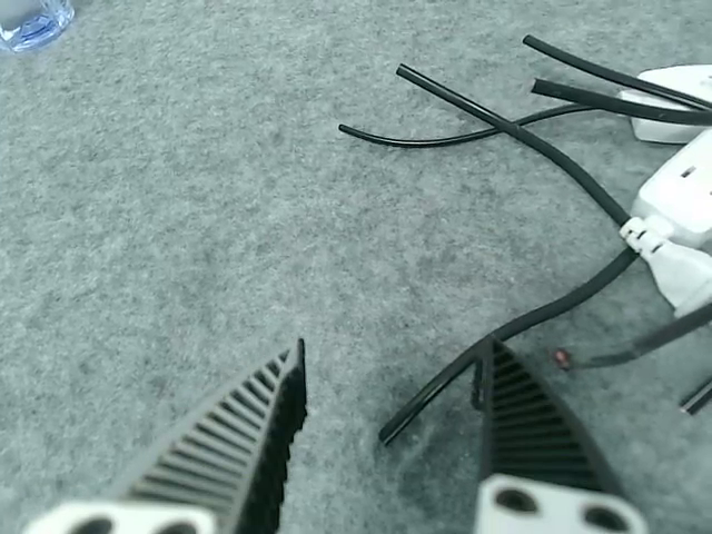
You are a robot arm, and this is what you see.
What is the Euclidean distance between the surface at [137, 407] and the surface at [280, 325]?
0.064 m

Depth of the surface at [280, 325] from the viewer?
0.207 m

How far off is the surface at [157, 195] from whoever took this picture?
0.259 m

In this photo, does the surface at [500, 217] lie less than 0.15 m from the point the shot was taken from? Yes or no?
No

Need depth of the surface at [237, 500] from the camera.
0.079 m

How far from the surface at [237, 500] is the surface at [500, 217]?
0.172 m

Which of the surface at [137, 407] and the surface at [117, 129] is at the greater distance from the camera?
The surface at [117, 129]

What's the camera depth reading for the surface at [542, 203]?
0.219 m

